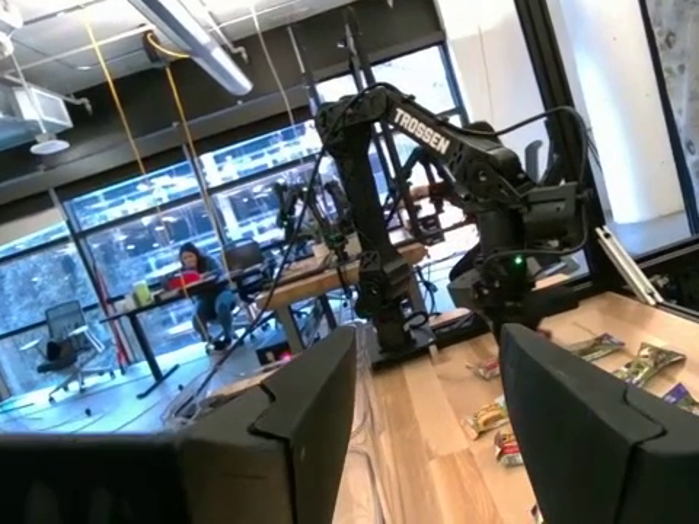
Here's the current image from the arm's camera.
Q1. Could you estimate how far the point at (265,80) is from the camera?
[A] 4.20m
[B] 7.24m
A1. A

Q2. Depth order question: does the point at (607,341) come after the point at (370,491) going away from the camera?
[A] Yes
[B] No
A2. A

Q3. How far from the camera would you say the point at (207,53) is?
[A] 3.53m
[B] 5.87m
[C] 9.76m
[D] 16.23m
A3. A

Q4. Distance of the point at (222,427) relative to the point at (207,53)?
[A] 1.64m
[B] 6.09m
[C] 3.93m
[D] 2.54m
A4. C

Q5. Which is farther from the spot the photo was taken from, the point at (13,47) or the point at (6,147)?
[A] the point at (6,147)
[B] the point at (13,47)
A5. A

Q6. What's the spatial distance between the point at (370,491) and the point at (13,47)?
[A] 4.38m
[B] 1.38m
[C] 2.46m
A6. A

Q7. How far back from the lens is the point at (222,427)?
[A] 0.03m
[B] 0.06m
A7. B

